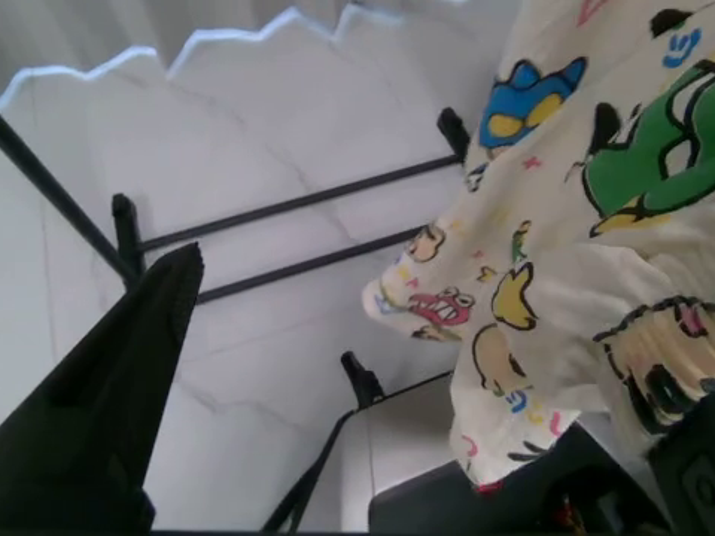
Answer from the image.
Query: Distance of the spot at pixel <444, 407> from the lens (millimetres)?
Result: Around 557 millimetres
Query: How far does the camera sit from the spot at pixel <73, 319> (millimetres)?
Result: Around 844 millimetres
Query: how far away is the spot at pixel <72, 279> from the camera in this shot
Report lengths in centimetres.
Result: Around 88.2 centimetres
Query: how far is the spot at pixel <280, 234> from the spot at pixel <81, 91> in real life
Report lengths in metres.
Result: Around 0.633 metres
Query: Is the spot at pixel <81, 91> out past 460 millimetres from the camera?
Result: Yes
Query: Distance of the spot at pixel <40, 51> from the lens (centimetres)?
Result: Around 108.3 centimetres
